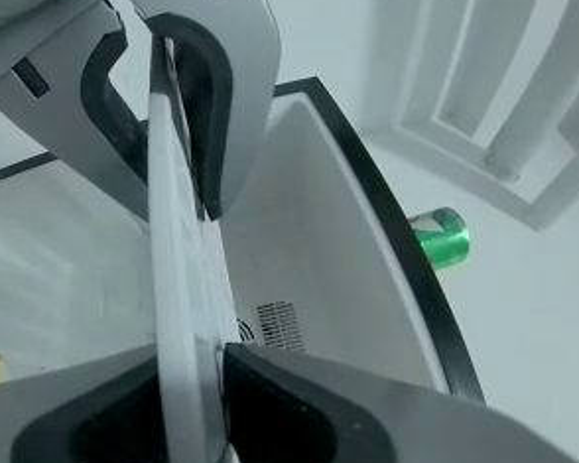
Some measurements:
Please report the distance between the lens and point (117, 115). Close to 8.6 cm.
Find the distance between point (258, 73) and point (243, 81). ~0.6 cm
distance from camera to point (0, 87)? 5.3 cm or so.
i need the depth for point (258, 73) The depth is 9.2 cm.
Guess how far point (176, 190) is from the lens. The camera is 10.0 cm from point (176, 190).
